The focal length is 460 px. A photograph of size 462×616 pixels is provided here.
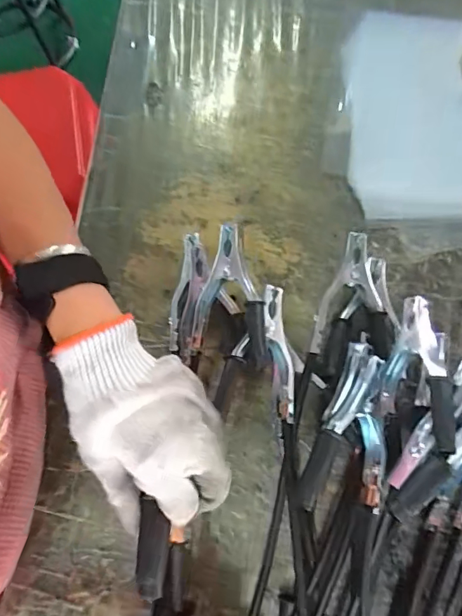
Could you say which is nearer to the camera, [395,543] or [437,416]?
[437,416]

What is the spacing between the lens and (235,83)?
1.872 ft

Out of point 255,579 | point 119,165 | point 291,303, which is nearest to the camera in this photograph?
point 255,579

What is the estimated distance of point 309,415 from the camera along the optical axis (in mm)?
466

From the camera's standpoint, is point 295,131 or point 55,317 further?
point 295,131

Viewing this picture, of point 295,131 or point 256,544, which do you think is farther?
point 295,131

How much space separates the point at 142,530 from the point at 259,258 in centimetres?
30.8

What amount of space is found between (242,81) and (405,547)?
55.3 centimetres

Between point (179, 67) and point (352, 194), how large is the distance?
0.922ft

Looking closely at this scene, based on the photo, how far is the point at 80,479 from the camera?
459 mm

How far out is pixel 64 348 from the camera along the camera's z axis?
0.296m

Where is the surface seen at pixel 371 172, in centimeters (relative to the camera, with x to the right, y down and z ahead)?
(27.2, -26.2, 87.9)

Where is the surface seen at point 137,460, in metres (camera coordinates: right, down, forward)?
(-0.058, 0.095, 0.284)

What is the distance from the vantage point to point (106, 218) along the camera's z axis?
1.766 ft

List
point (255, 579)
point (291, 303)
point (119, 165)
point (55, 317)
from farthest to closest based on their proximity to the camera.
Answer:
point (119, 165) → point (291, 303) → point (255, 579) → point (55, 317)

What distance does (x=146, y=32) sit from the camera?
0.593 meters

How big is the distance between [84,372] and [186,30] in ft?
1.658

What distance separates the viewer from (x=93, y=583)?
1.424ft

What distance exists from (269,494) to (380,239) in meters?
0.303

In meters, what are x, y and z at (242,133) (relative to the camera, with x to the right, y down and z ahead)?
(0.014, -0.211, 0.549)

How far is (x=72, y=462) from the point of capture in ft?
1.511

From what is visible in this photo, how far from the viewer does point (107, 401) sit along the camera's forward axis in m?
0.288

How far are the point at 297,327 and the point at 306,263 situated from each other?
73 mm
